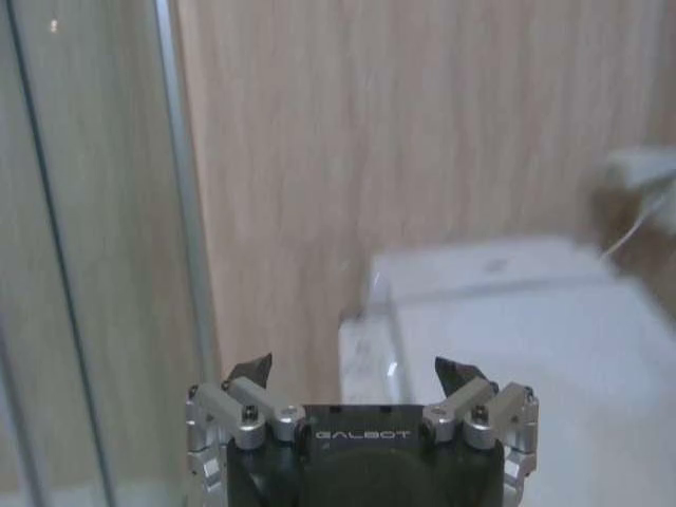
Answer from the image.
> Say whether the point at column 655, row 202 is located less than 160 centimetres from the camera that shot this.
Yes.
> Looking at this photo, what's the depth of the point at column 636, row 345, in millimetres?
Approx. 453 millimetres.
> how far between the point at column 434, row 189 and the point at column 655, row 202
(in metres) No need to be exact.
Approx. 0.46 metres.
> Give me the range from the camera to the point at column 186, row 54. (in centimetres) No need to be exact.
Approx. 72 centimetres.
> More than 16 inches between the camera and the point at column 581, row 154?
Yes.
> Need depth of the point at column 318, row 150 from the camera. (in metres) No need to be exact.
Approx. 0.77 metres.
